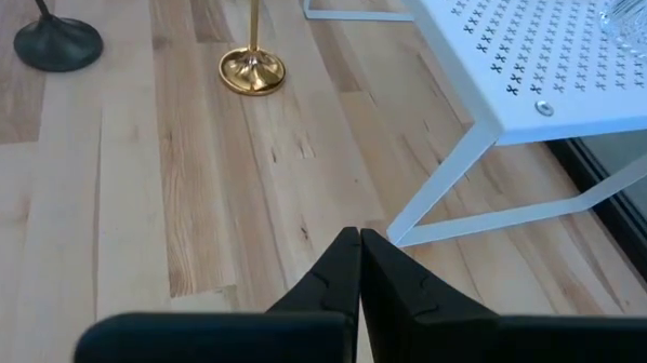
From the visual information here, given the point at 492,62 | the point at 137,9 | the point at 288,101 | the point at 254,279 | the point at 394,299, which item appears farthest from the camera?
the point at 137,9

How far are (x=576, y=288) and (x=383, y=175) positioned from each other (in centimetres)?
19.3

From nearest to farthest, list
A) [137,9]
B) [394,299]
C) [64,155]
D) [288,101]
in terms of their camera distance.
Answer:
[394,299], [64,155], [288,101], [137,9]

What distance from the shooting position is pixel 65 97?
0.30 meters

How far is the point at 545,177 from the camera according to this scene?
36.5 cm

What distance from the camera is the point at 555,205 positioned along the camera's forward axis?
344mm

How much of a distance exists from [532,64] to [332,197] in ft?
0.57

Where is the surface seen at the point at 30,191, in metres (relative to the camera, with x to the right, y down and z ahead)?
(-0.211, 0.007, 0.254)

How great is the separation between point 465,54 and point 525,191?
0.23 metres

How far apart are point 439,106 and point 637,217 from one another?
220 millimetres

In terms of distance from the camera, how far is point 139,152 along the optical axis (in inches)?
11.34

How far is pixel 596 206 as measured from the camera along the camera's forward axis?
0.35 m

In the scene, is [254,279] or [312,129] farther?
[312,129]

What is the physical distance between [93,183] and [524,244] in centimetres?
36.3

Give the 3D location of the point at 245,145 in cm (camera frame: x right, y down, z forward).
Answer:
(-6.9, -3.2, 31.3)

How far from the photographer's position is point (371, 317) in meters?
0.09

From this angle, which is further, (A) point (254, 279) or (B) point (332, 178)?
(B) point (332, 178)

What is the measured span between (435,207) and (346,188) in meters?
0.08

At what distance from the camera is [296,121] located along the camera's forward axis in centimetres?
33.9

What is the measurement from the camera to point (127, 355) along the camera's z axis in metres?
0.04

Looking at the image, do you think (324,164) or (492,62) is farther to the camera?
(324,164)

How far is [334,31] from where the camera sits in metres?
0.42

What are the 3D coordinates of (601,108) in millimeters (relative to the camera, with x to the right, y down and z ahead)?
(144, -38, 179)
